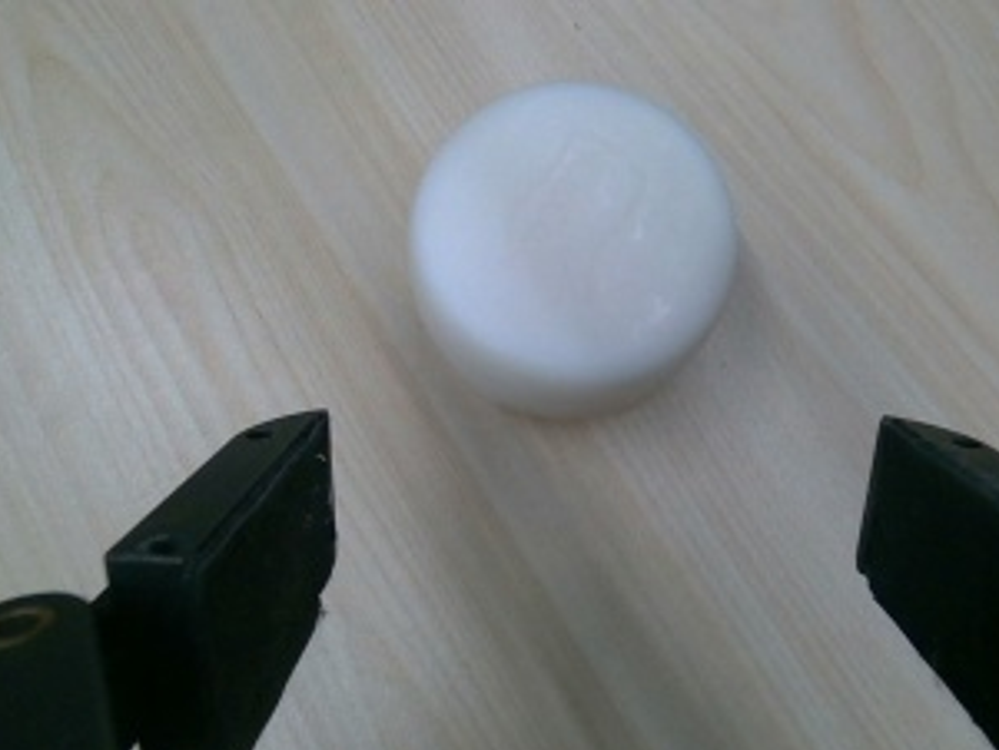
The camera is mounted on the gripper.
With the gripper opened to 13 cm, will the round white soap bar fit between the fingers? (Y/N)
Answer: Y
